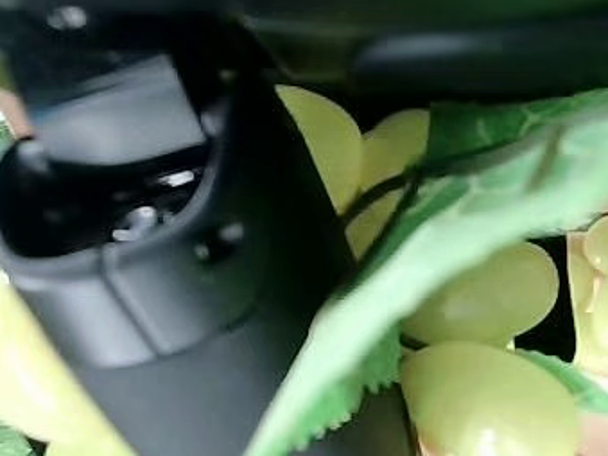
Find the depth of the spot at <298, 175>. In cm, please. Leave out the unit.
6.0
How far are the spot at <298, 175> and the spot at <219, 453> from each other? In cm, please. Leave out the unit.
3.4
How far does the camera sit from the spot at <339, 277>? In cm, please. Leave out the unit.
6.3
Which object lies further away from the lens, the spot at <366, 94> or the spot at <529, 212>?
spot at <366, 94>
What's the depth to the spot at <495, 103>? In cm, please. Leave out the unit.
7.2
